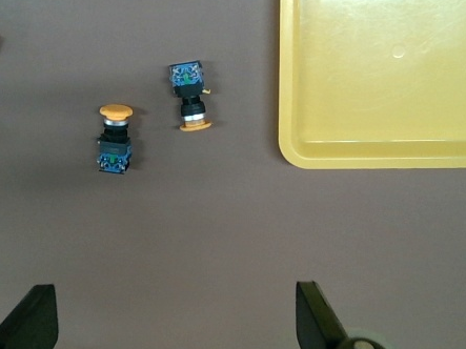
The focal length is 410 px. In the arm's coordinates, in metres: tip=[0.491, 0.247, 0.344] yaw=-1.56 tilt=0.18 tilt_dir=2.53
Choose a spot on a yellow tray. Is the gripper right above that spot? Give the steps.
Yellow tray: pixel (409, 13)
Where the gripper would land: (221, 116)
Error right in the picture ~ 0.207 m
Error up in the picture ~ 0.120 m
Picture right, in the arm's axes = (cos(yaw), sin(yaw)) = (cos(-1.56), sin(-1.56)) = (0.011, -1.000)
Picture up, in the arm's axes = (-sin(yaw), cos(yaw)) = (1.000, 0.011)
Move = error right * picture right + error up * picture up = 0.207 * (0.011, -1.000) + 0.120 * (1.000, 0.011) = (0.122, -0.206) m
New position = tip + move = (0.491, 0.247) + (0.122, -0.206) = (0.613, 0.041) m
Length of the move = sqrt(0.122**2 + (-0.206)**2) = 0.239 m
Lined up (within 0.02 m)? 0.239 >= 0.02, so no
